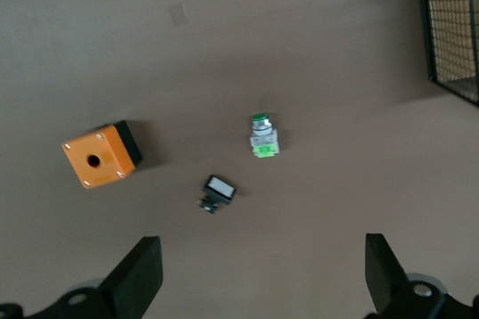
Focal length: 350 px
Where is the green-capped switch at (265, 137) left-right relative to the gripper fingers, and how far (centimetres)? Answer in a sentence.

The left-right offset of the green-capped switch at (265, 137) with respect to the end effector is 2.4 cm left.

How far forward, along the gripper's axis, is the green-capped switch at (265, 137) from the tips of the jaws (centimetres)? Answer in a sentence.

Counting only the direction the gripper points, the green-capped switch at (265, 137) is ahead of the jaw tips by 36.8 cm.

